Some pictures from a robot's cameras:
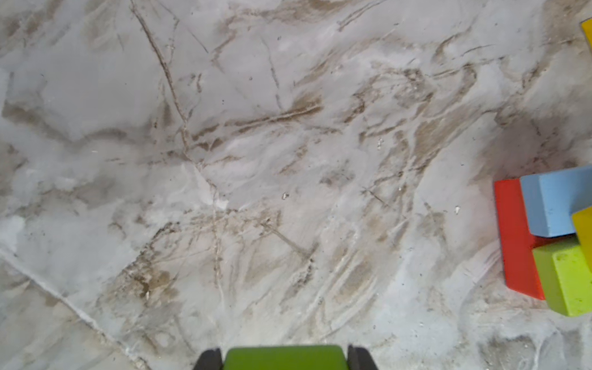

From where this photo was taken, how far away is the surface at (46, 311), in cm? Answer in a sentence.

Its depth is about 21.4 centimeters.

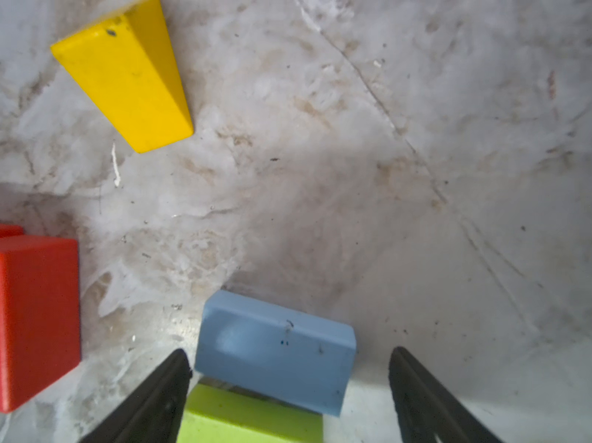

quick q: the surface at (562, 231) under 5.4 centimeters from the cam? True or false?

false

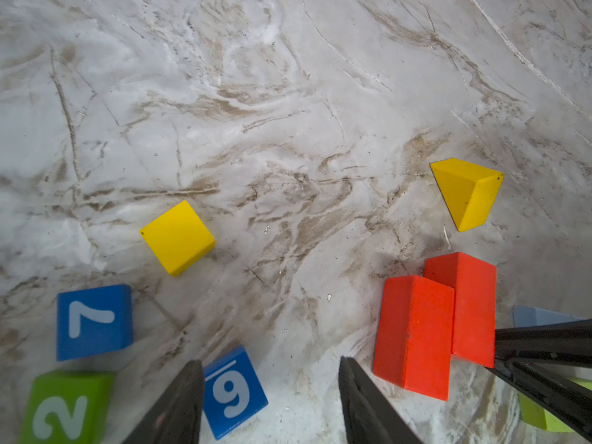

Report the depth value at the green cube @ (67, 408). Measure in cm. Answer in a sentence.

The camera is 10.1 centimeters from the green cube @ (67, 408).

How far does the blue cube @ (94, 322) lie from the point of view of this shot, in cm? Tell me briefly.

Depth: 11.3 centimeters.

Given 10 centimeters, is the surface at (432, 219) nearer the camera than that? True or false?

false

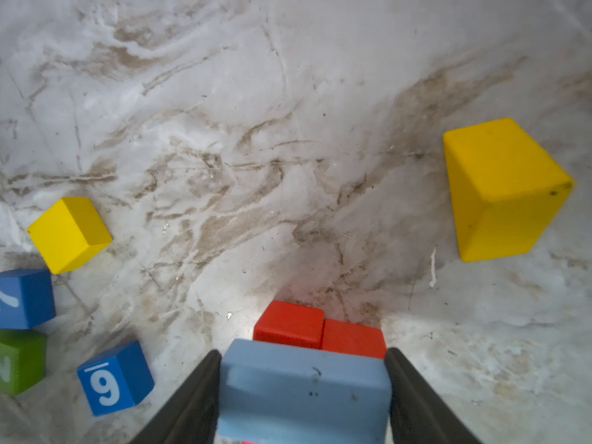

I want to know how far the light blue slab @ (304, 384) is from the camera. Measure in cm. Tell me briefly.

8.0 centimeters from the camera.

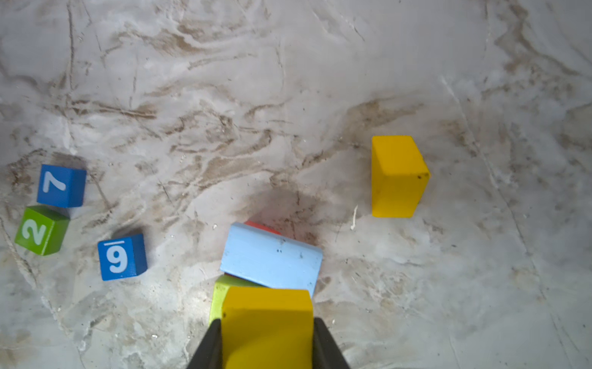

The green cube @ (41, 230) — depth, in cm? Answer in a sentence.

The depth is 18.6 centimeters.

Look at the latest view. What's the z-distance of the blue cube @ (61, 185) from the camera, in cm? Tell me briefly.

Depth: 18.7 centimeters.

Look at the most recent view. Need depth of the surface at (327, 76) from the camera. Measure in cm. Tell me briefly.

Maybe 20.6 centimeters.

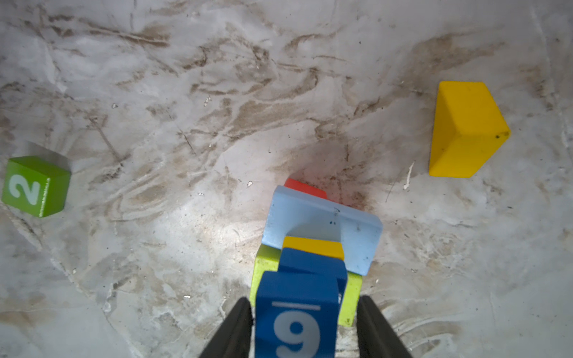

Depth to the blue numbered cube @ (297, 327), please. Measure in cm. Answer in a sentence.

The blue numbered cube @ (297, 327) sits about 8.7 centimeters away.

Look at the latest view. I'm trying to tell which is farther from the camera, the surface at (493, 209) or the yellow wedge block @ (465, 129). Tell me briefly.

The surface at (493, 209), by depth.

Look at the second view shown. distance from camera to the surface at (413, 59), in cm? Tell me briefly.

Maybe 9.6 centimeters.

